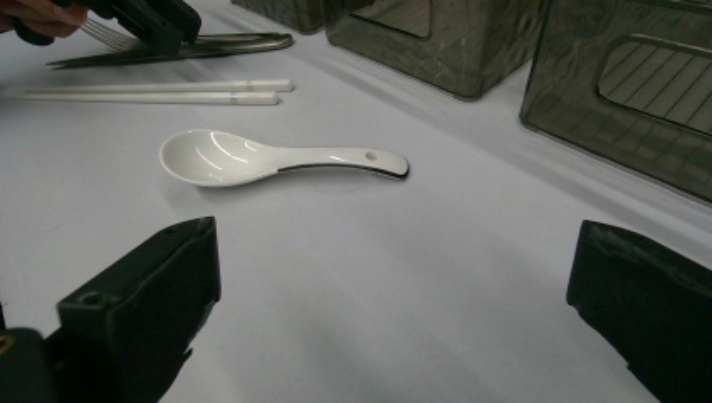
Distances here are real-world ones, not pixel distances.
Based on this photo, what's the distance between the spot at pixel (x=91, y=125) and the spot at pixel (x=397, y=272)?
They're about 260 millimetres apart.
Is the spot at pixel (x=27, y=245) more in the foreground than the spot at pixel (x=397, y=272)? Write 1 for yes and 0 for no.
0
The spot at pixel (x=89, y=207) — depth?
The camera is 212 millimetres from the spot at pixel (x=89, y=207).
